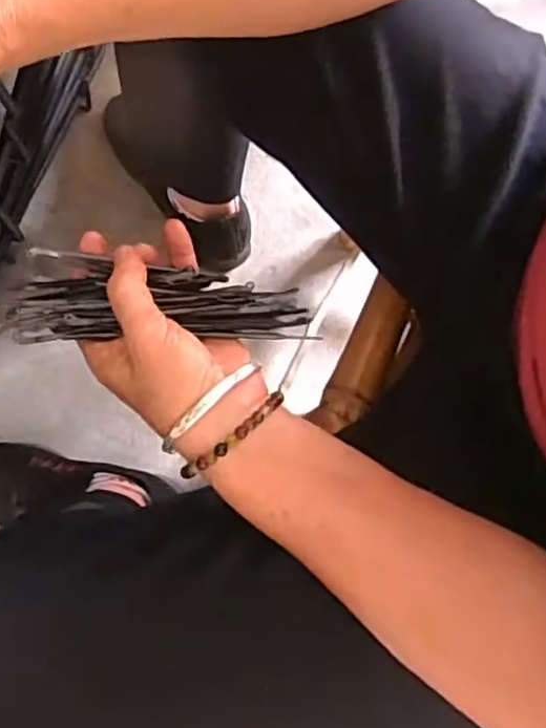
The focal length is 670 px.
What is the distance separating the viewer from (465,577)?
1.121ft

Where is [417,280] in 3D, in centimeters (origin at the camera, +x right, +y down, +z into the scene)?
(9.1, -6.2, 46.7)

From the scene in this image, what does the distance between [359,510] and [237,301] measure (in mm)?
116

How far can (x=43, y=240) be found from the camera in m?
0.751

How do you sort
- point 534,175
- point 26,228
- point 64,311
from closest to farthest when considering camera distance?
point 64,311 → point 534,175 → point 26,228

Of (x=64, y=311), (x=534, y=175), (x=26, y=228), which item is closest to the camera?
(x=64, y=311)

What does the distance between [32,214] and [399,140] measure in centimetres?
49.9

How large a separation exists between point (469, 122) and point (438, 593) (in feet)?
0.886

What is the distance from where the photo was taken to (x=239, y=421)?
32.6 centimetres

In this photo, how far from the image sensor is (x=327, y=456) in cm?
34.6

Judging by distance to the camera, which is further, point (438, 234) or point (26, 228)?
point (26, 228)

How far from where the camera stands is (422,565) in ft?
1.113

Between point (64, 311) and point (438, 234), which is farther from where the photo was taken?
point (438, 234)

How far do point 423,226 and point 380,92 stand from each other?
0.093 metres

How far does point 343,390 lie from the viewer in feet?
1.805

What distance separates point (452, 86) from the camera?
16.11 inches

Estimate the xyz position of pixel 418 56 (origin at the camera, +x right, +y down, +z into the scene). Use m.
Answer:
(0.084, -0.188, 0.397)

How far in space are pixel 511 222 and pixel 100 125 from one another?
1.769ft

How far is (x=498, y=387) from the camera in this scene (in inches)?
18.40

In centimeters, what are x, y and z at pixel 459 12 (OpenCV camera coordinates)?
(11.1, -21.9, 40.5)

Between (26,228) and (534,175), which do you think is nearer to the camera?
(534,175)

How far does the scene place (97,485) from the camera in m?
0.656

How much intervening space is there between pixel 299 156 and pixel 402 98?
0.280 ft
